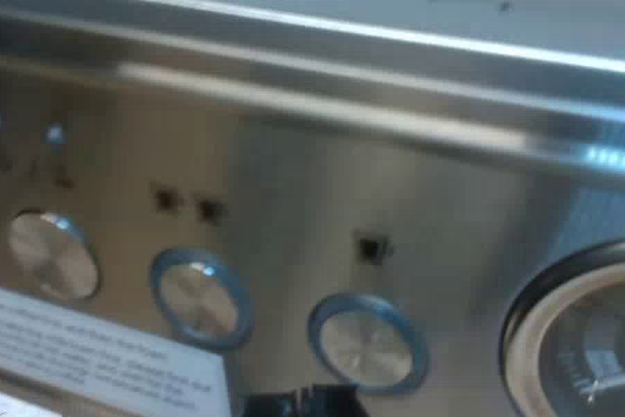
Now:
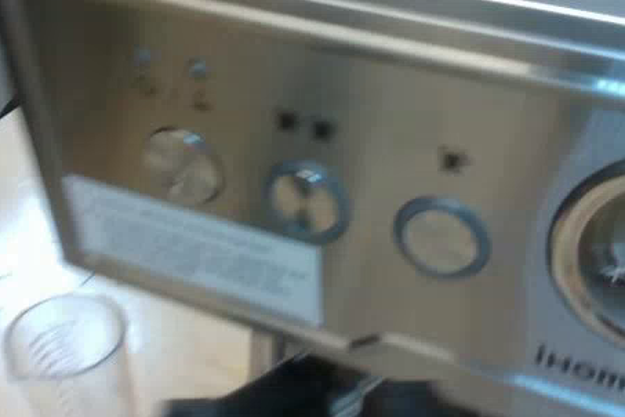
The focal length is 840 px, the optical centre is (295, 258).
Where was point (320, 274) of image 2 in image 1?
[229, 386]
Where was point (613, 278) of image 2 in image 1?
[589, 396]
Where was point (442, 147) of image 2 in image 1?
[356, 230]
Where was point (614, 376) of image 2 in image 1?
out of view
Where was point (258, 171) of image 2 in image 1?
[141, 261]
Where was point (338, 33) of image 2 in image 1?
[213, 87]
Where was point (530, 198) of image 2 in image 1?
[473, 296]
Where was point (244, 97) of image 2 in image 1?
[112, 169]
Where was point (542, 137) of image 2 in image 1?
[482, 218]
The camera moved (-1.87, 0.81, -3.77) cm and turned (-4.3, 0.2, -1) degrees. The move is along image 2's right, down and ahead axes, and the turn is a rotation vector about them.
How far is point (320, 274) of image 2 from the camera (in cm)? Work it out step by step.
Same point in image 1: (229, 386)
Lens distortion: small
With the camera's turn undone = (229, 386) rotated by (4.3, -0.2, 1) degrees = (225, 321)
Parallax in x = 225 - 320 = -95 px
Pixels from centre = 225 - 295 = -70 px
Depth = (focal length · move right - pixels from centre · move ahead) / parallax = (840 · (-1.87) - (-70) · (-3.77)) / (-95) = (-1570.8 - 263.9) / (-95) = -1834.7 / (-95) = 19.3 cm
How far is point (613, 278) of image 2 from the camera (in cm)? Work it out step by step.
Same point in image 1: (589, 396)
Lens distortion: small
With the camera's turn undone = (589, 396) rotated by (4.3, -0.2, 1) degrees = (581, 337)
Parallax in y = 337 - 278 = 59 px
Pixels from centre = 337 - 258 = 79 px
Depth = (focal length · move down - pixels from centre · move ahead) / parallax = (840 · 0.81 - 79 · (-3.77)) / 59 = (680.4 - (-297.83)) / 59 = 978.23 / 59 = 16.6 cm
